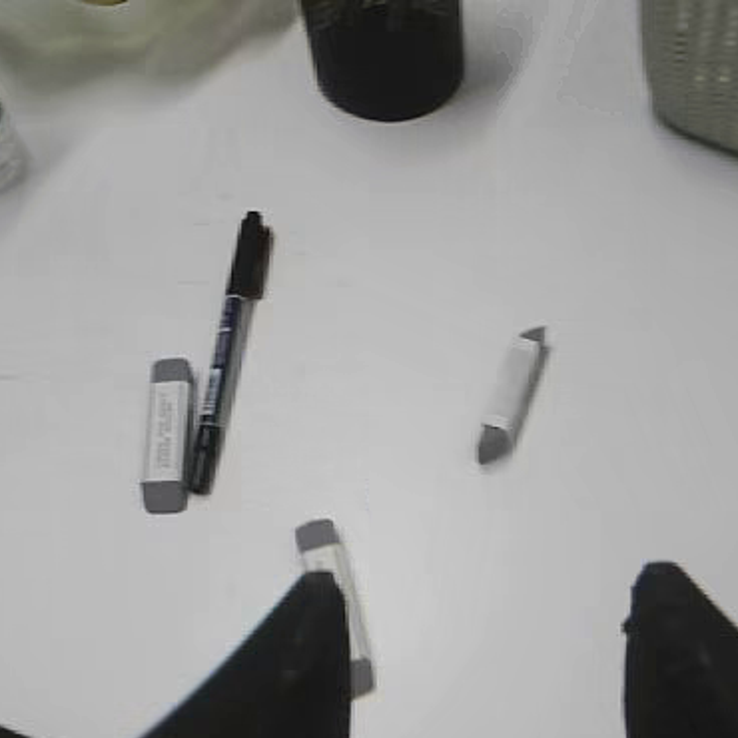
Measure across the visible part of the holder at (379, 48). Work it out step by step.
Actual size ≈ 7.1 cm
Edge pixels: (312, 61), (463, 61)
Size in the image = 463 - 312 = 151 px
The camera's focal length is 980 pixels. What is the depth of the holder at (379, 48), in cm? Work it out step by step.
Depth = focal length * actual size / size in the image = 980 * 7.1 / 151 = 46.1 cm
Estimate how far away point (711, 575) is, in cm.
35.5
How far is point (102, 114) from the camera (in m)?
0.464
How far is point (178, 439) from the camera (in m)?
0.369
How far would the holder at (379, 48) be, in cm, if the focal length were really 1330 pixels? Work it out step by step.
Depth = focal length * actual size / size in the image = 1330 * 7.1 / 151 = 62.5 cm
